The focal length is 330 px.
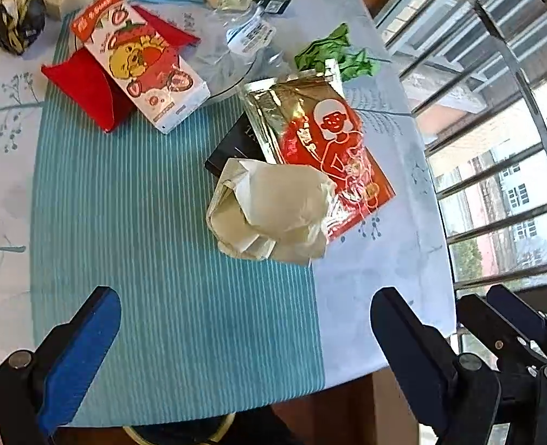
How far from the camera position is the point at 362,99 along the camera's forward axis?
357 mm

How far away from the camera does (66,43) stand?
0.796ft

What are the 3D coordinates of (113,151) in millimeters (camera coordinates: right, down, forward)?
(-127, -56, 241)

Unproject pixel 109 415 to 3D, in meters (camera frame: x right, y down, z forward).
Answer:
(-0.116, 0.146, 0.195)

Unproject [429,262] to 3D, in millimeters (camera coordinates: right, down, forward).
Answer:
(171, 46, 336)

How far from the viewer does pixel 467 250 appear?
2.353 ft

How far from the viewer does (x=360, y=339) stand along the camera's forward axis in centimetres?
28.5

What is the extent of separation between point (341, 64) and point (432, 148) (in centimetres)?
58.7

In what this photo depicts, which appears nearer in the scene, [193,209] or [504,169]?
[193,209]

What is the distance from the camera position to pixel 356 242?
306mm

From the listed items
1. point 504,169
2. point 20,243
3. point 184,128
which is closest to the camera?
point 20,243

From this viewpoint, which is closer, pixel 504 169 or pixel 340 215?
pixel 340 215

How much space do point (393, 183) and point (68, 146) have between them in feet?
1.035

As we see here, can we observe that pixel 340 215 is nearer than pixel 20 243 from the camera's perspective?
No

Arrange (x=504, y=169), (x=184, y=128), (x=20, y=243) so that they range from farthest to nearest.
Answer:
(x=504, y=169) → (x=184, y=128) → (x=20, y=243)

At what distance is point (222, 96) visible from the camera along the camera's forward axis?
0.950 feet

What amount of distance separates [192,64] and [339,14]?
240mm

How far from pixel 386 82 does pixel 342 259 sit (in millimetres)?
242

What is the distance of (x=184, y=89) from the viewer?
0.225 meters

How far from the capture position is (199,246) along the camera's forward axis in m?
0.251

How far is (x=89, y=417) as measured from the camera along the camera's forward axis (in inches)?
7.44

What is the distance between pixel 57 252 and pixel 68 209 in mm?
34

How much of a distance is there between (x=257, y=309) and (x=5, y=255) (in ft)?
0.663
